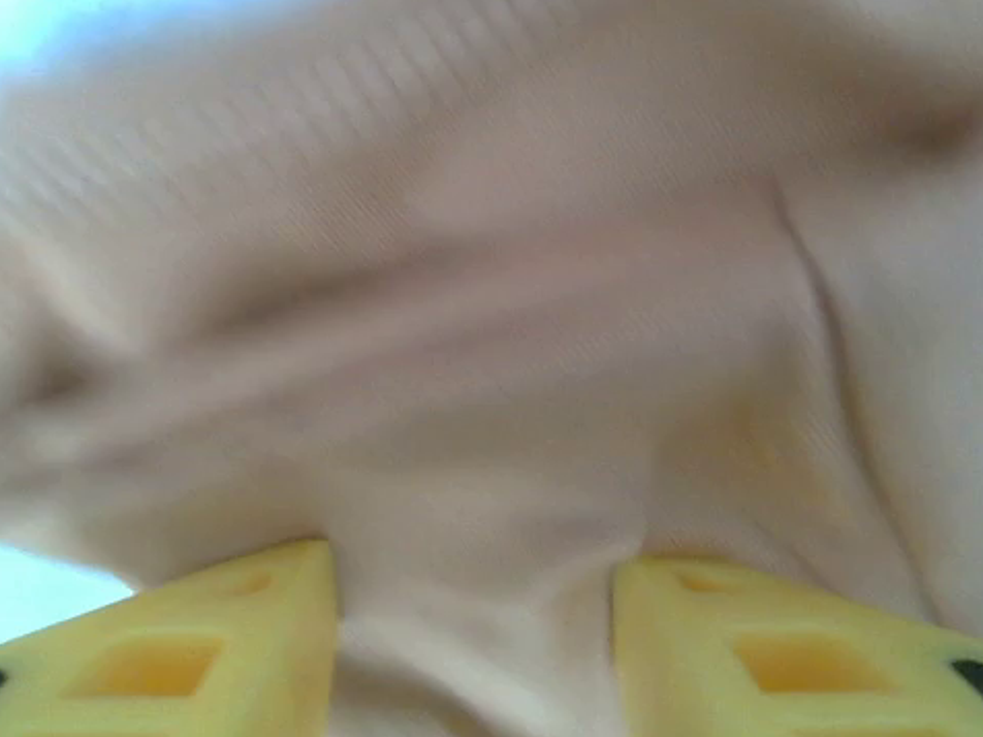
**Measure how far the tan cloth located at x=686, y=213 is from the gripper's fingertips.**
0.048 meters

